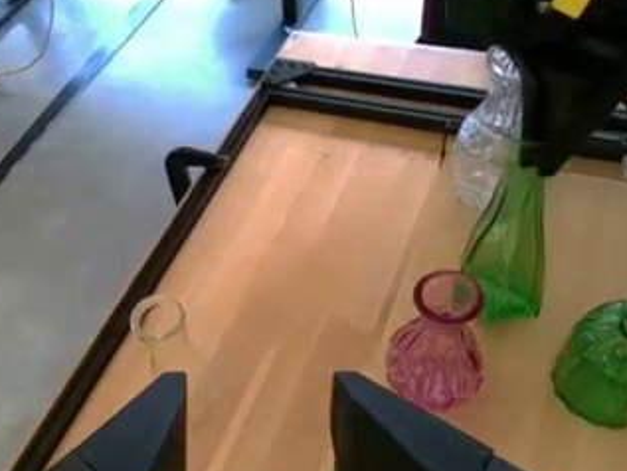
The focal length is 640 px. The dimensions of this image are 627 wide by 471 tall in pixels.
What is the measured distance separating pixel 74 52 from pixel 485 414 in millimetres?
2588

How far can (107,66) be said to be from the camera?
2.528 meters

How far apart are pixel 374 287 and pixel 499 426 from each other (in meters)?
0.271

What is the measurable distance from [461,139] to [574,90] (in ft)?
0.477

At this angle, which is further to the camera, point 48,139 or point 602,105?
point 48,139

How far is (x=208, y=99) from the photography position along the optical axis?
2345mm

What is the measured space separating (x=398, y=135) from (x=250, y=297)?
1.009 ft

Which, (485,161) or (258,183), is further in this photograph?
(258,183)

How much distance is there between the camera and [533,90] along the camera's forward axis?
0.408 m

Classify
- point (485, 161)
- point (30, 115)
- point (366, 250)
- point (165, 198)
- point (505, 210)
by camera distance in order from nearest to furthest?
point (505, 210) → point (485, 161) → point (366, 250) → point (165, 198) → point (30, 115)

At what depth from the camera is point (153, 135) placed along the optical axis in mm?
2235

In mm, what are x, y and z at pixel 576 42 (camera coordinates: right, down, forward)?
(132, -98, 367)

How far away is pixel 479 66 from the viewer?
3.053 ft

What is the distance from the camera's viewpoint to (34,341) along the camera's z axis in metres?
1.673

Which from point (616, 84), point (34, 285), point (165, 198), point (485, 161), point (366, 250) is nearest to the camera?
point (616, 84)

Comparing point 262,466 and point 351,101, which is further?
point 351,101

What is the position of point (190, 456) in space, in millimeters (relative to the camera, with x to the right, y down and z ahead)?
(-113, 205, 572)

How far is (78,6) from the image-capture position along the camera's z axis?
2844 mm

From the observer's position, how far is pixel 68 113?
7.677 ft

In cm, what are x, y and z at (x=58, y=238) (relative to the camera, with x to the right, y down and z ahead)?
(-80.6, 0.6, 192.8)

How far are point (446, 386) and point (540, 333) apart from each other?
0.110m

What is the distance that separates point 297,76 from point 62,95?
1.802 m

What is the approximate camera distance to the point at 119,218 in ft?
6.461
